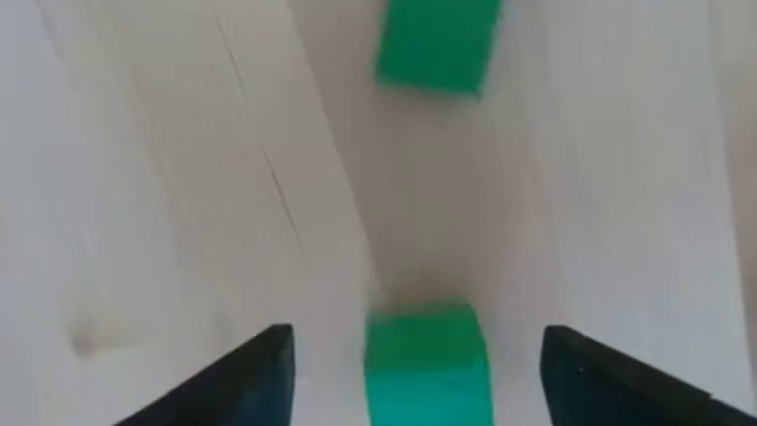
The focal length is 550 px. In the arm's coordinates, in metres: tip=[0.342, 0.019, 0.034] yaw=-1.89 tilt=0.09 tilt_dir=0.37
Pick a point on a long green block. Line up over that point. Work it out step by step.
Long green block: at (442, 22)
Spot straight below the gripper: (409, 275)
Gap right in the picture ≈ 0.005 m
Gap up in the picture ≈ 0.065 m
Picture right, in the arm's axes = (cos(yaw), sin(yaw)) = (cos(-1.89), sin(-1.89)) = (-0.314, -0.949)
Picture up, in the arm's axes = (-sin(yaw), cos(yaw)) = (0.949, -0.314)
Move = gap right × picture right + gap up × picture up = 0.005 × (-0.314, -0.949) + 0.065 × (0.949, -0.314) = (0.060, -0.025) m
Target = tip + move = (0.342, 0.019) + (0.060, -0.025) = (0.402, -0.006) m
Distance to move = √(0.060² + (-0.025)²) = 0.065 m
Already lined up (within 0.02 m)? 0.065 ≥ 0.02, so no
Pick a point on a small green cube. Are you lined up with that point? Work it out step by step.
Small green cube: at (426, 384)
Spot straight below the gripper: (409, 275)
Gap right in the picture ≈ 0.003 m
Gap up in the picture ≈ -0.014 m
Picture right, in the arm's axes = (cos(yaw), sin(yaw)) = (cos(-1.89), sin(-1.89)) = (-0.314, -0.949)
Picture up, in the arm's axes = (-sin(yaw), cos(yaw)) = (0.949, -0.314)
Move = gap right × picture right + gap up × picture up = 0.003 × (-0.314, -0.949) + (-0.014) × (0.949, -0.314) = (-0.014, 0.002) m
Target = tip + move = (0.342, 0.019) + (-0.014, 0.002) = (0.328, 0.021) m
Distance to move = √((-0.014)² + 0.002²) = 0.014 m
Lined up (within 0.02 m)? 0.014 < 0.02, so yes
